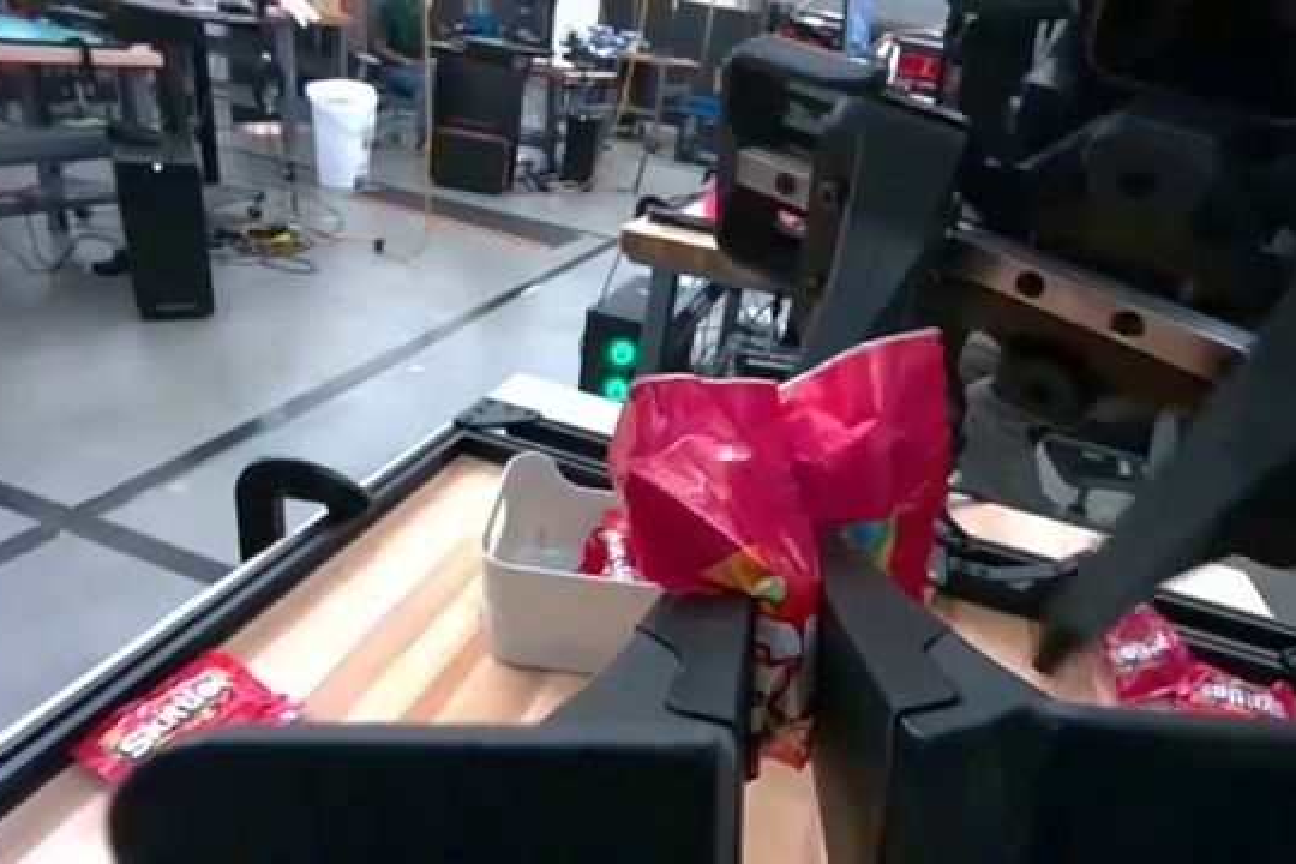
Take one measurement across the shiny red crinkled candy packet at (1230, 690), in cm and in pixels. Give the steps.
Physical size ≈ 8.3 cm
Edges: (1183, 686), (1295, 697)
Apparent size = √((1295 − 1183)² + (697 − 686)²) = 113 px
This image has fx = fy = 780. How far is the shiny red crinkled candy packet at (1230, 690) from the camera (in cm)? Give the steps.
Depth = focal length × physical size / apparent size = 780 × 8.3 / 113 = 57.3 cm
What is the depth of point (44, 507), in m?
1.824
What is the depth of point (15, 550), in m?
1.689
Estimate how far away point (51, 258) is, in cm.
316.4
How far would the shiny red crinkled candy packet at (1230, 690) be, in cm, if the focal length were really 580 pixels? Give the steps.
Depth = focal length × physical size / apparent size = 580 × 8.3 / 113 = 42.6 cm
